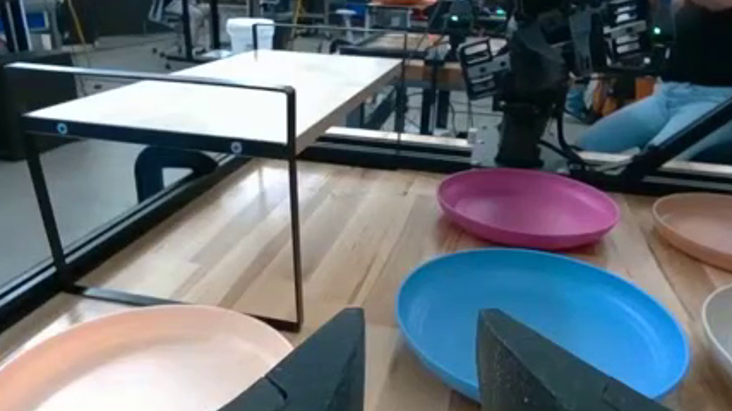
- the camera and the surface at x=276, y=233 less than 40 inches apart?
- yes
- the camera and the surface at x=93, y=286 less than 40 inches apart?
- yes
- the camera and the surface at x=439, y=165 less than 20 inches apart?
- no
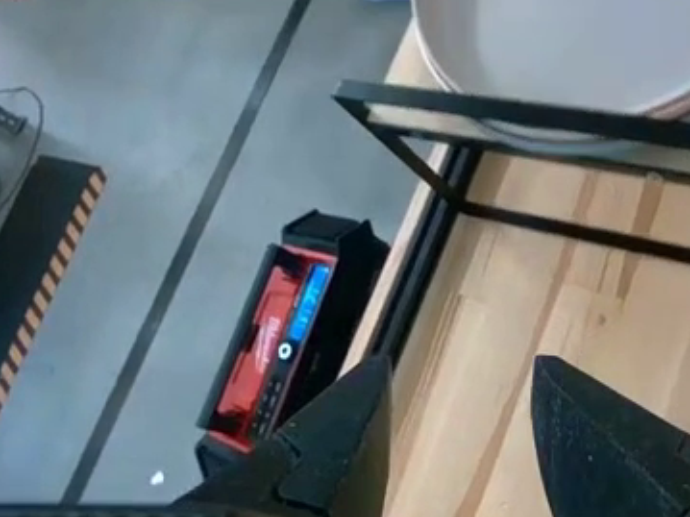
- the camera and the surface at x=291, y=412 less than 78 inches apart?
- yes
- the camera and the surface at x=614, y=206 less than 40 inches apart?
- yes
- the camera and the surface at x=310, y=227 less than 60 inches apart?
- yes
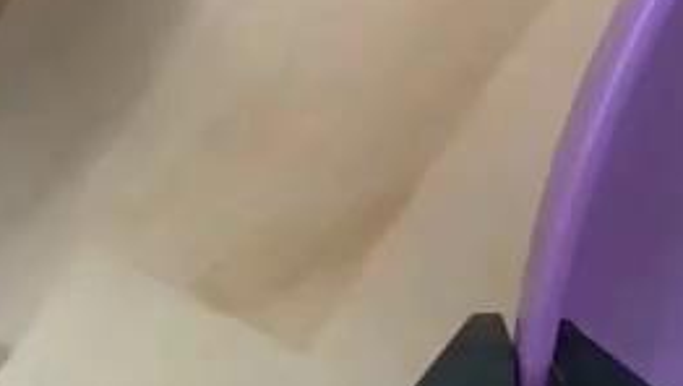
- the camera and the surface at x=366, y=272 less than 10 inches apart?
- yes
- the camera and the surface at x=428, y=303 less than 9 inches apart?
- yes
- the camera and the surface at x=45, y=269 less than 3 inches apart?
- no
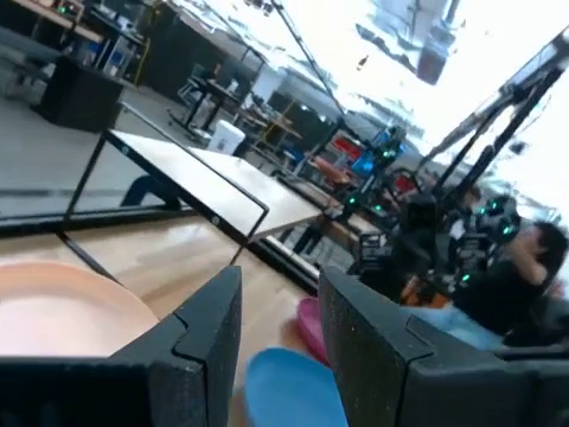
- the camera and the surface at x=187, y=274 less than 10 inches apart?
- no
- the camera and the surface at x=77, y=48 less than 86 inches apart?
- no
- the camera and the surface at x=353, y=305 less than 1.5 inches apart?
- no
